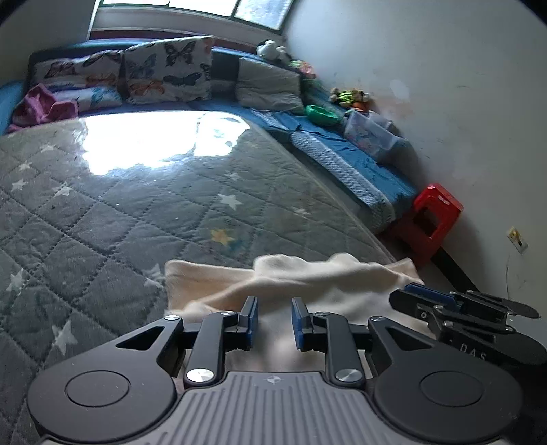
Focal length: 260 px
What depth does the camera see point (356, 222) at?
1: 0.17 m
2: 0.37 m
2: 0.37 m
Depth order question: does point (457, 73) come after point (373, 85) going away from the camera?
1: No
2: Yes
1: No
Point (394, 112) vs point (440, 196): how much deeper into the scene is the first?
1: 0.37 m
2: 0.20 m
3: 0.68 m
1: 0.37 m
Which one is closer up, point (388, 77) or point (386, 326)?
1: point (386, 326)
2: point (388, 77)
1: point (386, 326)
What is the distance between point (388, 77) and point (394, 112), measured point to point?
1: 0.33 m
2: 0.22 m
1: 0.33 m
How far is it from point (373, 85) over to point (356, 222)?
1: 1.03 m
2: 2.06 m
2: 2.06 m
